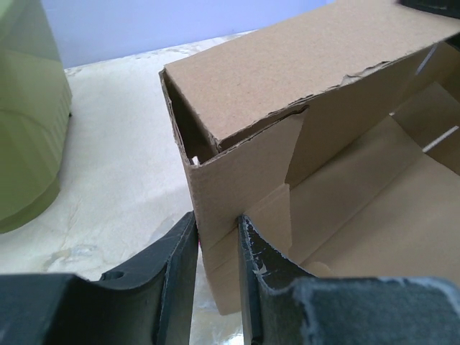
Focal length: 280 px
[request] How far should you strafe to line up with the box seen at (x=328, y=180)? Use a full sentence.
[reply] The side offset from the fingertips to the box seen at (x=328, y=180) works out to 0.11 metres right.
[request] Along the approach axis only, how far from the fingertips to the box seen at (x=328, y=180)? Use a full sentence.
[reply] The approach depth from the fingertips to the box seen at (x=328, y=180) is about 0.12 metres.
